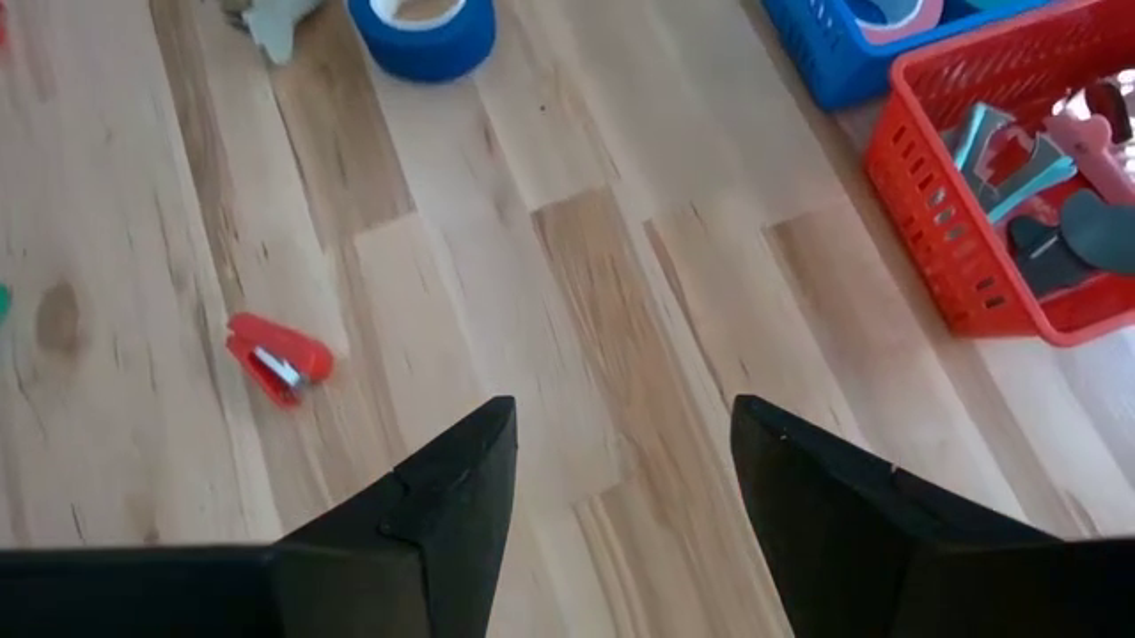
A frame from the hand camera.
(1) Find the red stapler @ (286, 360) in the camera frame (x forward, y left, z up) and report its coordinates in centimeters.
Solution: 21.8, 11.1, -1.4
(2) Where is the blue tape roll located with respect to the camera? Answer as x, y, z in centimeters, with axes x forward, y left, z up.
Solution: 24.7, 6.2, 11.7
